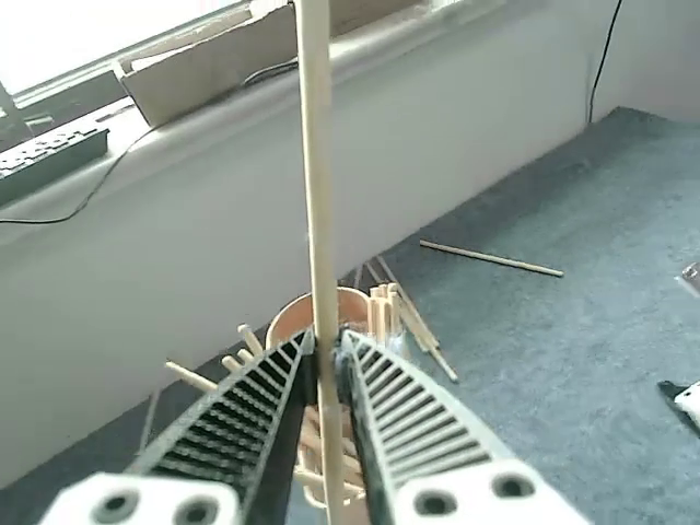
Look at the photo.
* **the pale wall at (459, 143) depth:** 712 mm
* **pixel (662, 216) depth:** 568 mm
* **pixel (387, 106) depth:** 626 mm
